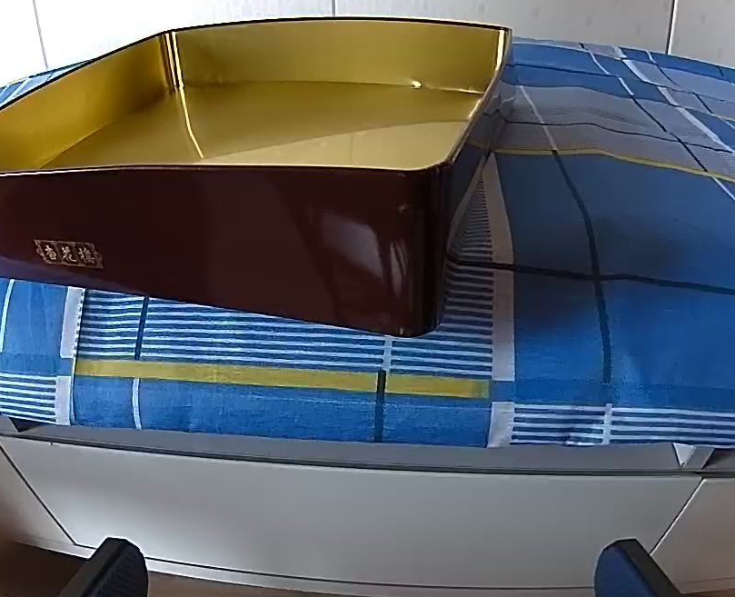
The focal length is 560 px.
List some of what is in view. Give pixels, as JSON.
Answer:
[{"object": "low white cabinet", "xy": [346, 517]}]

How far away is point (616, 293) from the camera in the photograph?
0.20 m

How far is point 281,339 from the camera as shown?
0.20 metres

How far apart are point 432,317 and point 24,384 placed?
0.18 m

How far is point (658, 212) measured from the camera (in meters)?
0.24

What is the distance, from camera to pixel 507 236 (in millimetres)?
224

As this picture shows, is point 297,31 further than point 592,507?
Yes

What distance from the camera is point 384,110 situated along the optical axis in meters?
0.37

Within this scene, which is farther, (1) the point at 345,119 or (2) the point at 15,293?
(1) the point at 345,119

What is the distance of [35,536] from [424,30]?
0.55 metres

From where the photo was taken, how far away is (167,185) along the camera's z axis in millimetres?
168

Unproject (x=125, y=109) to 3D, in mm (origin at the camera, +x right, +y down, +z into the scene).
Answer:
(-194, -159, 406)

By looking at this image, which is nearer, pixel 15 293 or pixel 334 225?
pixel 334 225

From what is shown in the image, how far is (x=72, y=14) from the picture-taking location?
603 mm

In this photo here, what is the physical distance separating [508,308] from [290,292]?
0.260 feet

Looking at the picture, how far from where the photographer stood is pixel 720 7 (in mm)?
526

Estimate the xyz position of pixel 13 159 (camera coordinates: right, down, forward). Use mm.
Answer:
(-234, -101, 311)

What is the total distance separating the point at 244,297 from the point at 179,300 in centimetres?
3.0
